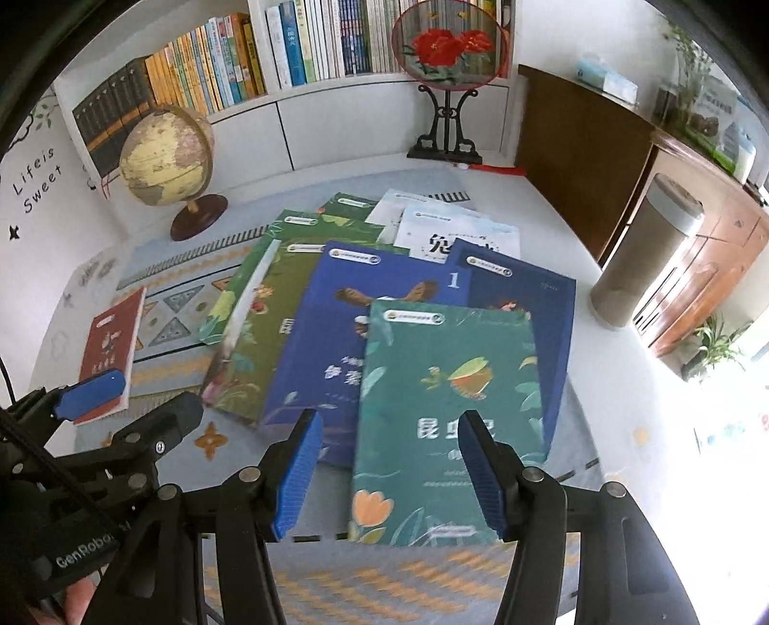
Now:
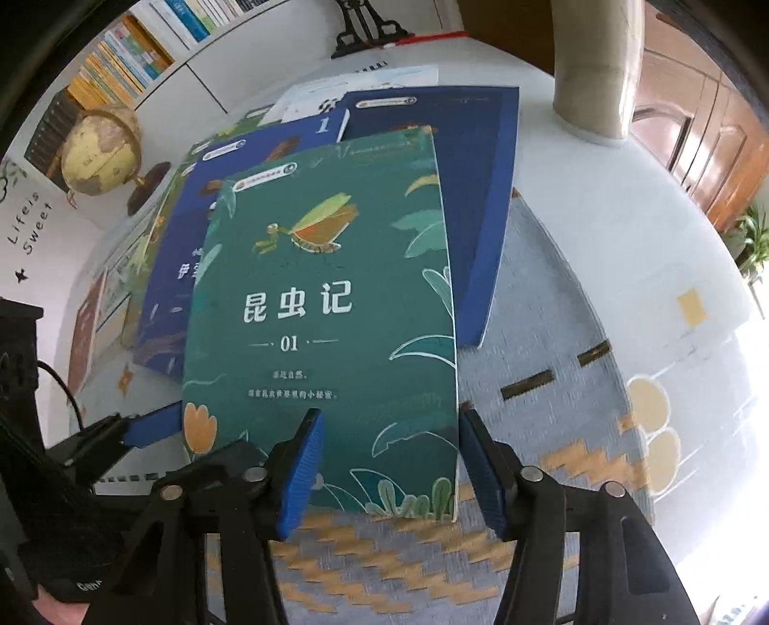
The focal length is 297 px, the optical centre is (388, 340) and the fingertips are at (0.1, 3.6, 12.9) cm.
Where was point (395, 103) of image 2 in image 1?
[497, 270]
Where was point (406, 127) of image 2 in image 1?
[509, 302]
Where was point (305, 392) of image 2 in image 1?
[468, 482]
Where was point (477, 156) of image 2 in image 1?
[552, 341]
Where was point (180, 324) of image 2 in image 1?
[335, 420]
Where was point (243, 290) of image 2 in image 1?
[415, 413]
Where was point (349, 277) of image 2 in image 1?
[492, 417]
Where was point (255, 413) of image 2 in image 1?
[429, 496]
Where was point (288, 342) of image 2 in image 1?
[455, 453]
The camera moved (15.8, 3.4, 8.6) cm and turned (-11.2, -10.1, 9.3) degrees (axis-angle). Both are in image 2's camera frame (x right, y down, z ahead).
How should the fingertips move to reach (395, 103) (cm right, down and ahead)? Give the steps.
Same point in image 1: (497, 270)
Lens distortion: too large to triangulate
Depth ≈ 19.3 cm
Right of the camera ≈ 0.6 cm
Down from the camera ≈ -20.2 cm
Offset = (right, down, depth) - fingertips = (0.6, -20.2, 19.3) - (0.1, 3.6, 12.9) = (0.5, -23.8, 6.4) cm
Is that point where the fingertips would close? no
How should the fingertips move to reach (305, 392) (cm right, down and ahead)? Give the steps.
Same point in image 1: (468, 482)
Lens distortion: too large to triangulate
Depth ≈ 13.5 cm
Right of the camera ≈ -3.9 cm
Down from the camera ≈ 2.5 cm
Offset = (right, down, depth) - fingertips = (-3.9, 2.5, 13.5) - (0.1, 3.6, 12.9) = (-4.0, -1.1, 0.6) cm
Is that point where the fingertips would close? maybe
